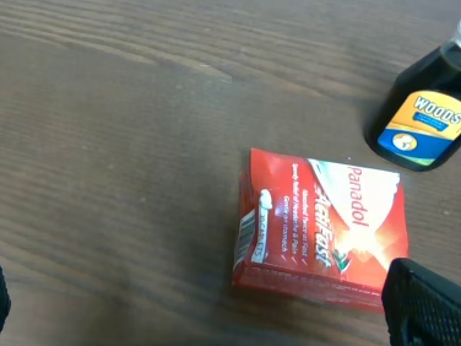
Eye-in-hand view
### I want a half-size crop that includes the red box at <323, 238>. Which half do I discard, left or right?
left

### If you guide a person facing the camera toward the red box at <323, 238> by clock directions, with 12 straight ahead, is it closer to 9 o'clock or 3 o'clock?
9 o'clock

